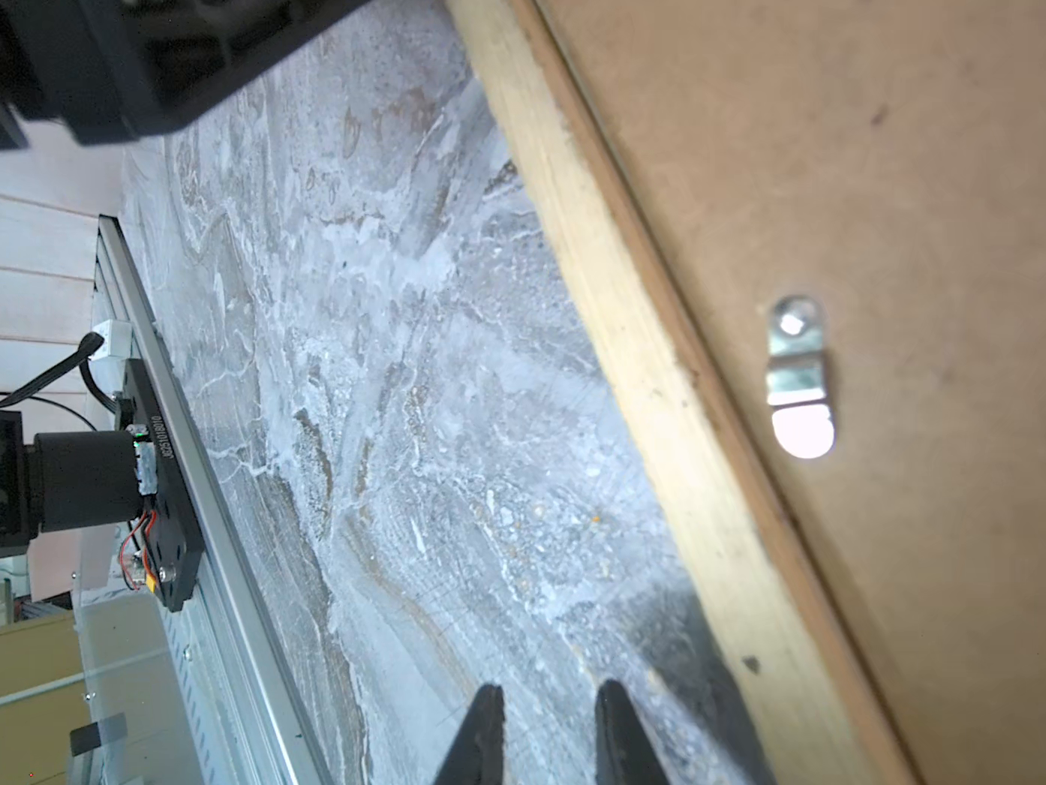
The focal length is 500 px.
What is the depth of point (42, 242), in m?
0.510
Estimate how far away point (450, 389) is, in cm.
15.1
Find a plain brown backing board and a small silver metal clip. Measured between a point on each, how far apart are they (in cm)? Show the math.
Plain brown backing board: pixel (1010, 167), depth ~ 6.1 cm
Small silver metal clip: pixel (804, 430), depth ~ 7.7 cm
Difference across the image ~ 3.5 cm
Depth difference = 7.7 - 6.1 = 1.6 cm
Straight-line distance = sqrt(difference across the image**2 + depth difference**2) = sqrt(3.5**2 + 1.6**2) = 3.8 cm
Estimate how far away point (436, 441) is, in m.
0.157
